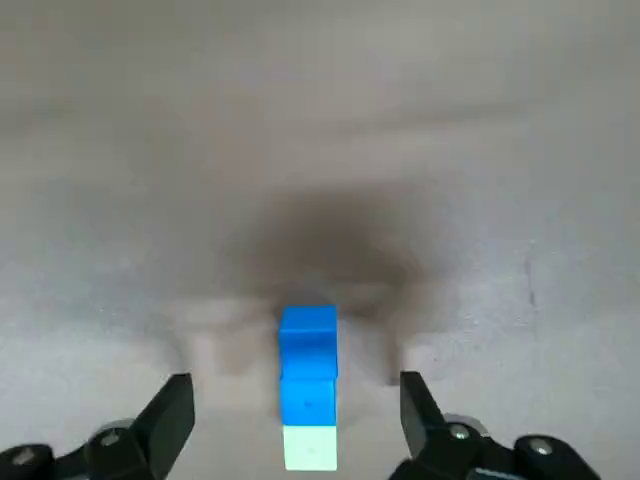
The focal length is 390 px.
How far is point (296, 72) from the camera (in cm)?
13.3
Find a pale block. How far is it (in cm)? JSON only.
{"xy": [309, 447], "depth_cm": 13.7}
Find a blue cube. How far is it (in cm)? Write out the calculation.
Position in the image: (309, 345)
Edge pixels: (308, 307), (308, 379)
Size in the image = 379 - 307 = 72 px
Actual size ≈ 2.6 cm
Distance = focal length · actual size / size in the image = 390 · 2.6 / 72 = 14.1 cm
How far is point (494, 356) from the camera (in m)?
0.15
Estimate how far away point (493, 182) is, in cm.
13.8
